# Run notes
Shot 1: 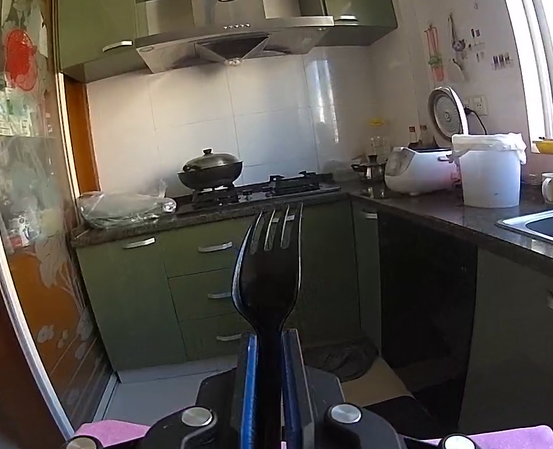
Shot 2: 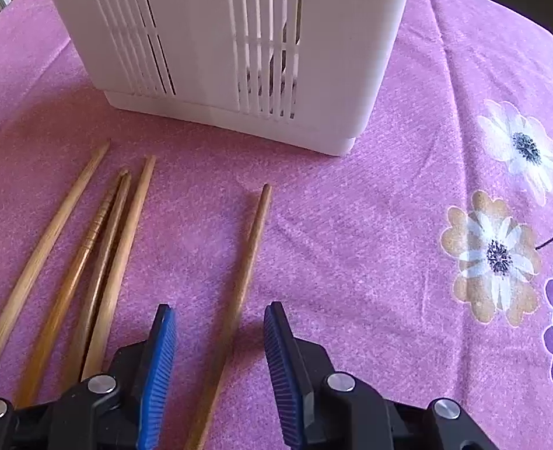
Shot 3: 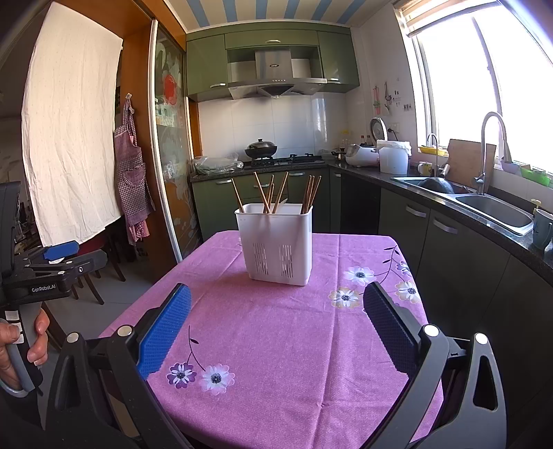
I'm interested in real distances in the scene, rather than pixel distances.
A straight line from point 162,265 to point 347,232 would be 1.5 metres long.
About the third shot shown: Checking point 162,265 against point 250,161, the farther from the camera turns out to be point 250,161.
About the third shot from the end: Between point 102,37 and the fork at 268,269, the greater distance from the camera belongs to point 102,37.
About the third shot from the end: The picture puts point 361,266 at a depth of 1.7 metres.
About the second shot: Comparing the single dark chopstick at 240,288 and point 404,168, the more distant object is point 404,168.
